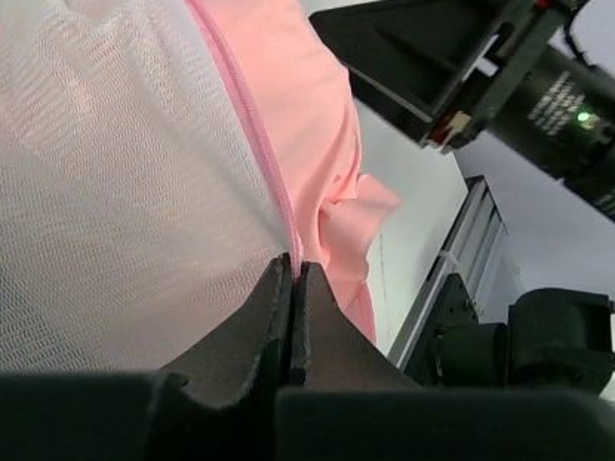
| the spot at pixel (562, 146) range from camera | 28.8 cm. |
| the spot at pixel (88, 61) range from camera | 16.8 cm. |
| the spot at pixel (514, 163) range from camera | 70.7 cm. |
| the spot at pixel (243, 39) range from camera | 18.3 cm. |
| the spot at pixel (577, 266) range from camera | 74.7 cm. |
